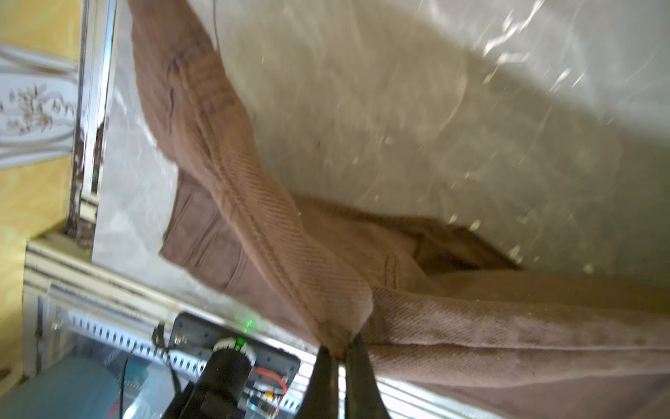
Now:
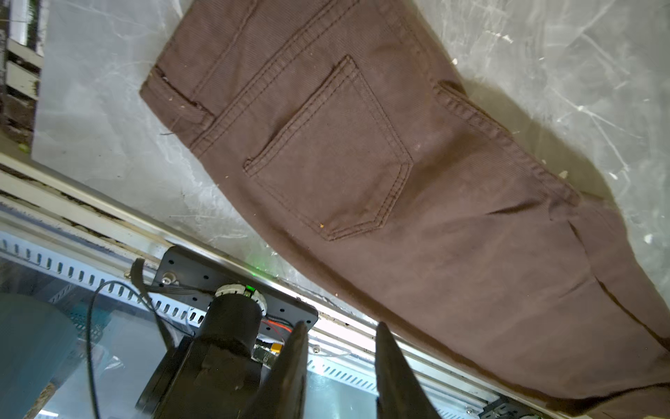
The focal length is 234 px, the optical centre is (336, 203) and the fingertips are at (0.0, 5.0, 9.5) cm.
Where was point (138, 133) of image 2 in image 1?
[154, 237]
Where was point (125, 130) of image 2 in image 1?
[146, 236]
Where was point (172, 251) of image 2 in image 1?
[181, 317]
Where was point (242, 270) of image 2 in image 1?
[234, 327]
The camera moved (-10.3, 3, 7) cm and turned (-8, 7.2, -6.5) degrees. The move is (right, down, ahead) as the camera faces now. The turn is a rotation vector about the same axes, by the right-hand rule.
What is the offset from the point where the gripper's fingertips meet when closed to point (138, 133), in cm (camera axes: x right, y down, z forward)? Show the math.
Match in image 1: (154, 237)
Lens distortion: small, but non-square pixels can throw off triangulation
Estimated depth: about 21.5 cm
Right of the camera: about -18.2 cm
Down from the camera: about -6.1 cm
Offset = (right, down, depth) - fingertips = (-18.2, -6.1, 21.5) - (0.0, 5.0, 9.5) = (-18.2, -11.1, 12.0) cm
Is that point where the fingertips would close? no
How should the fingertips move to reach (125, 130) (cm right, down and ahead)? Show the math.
Match in image 1: (146, 236)
Lens distortion: small, but non-square pixels can throw off triangulation
Estimated depth: about 21.4 cm
Right of the camera: about -19.4 cm
Down from the camera: about -6.3 cm
Offset = (right, down, depth) - fingertips = (-19.4, -6.3, 21.4) - (0.0, 5.0, 9.5) = (-19.4, -11.3, 11.9) cm
Is that point where the fingertips would close? no
